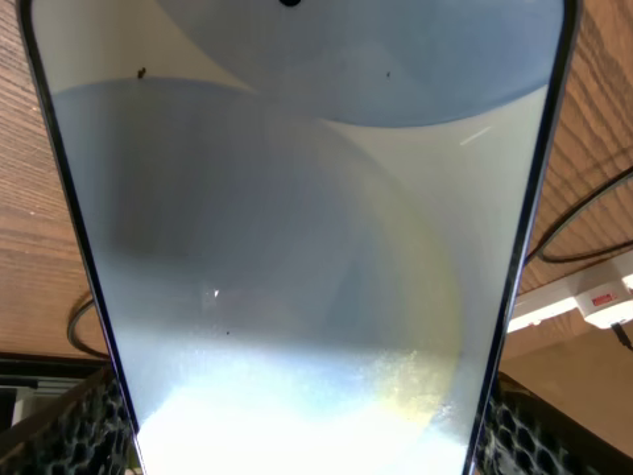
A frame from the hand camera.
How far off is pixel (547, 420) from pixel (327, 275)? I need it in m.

0.043

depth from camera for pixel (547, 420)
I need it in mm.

70

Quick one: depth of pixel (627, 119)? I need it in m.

0.251

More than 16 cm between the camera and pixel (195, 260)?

Nope

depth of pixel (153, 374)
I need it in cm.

8.4

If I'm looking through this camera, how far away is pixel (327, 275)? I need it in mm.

75

